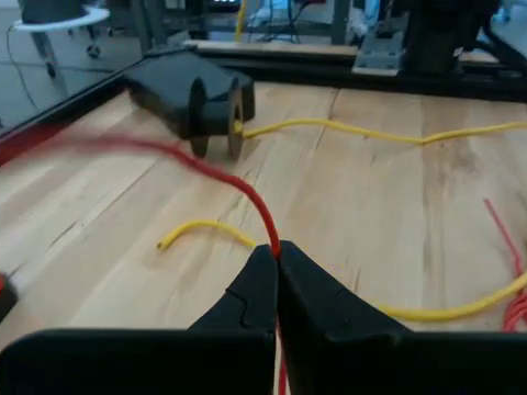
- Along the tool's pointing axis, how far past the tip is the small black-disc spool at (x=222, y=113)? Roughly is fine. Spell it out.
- twenty centimetres
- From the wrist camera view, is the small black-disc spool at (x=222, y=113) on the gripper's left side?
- yes
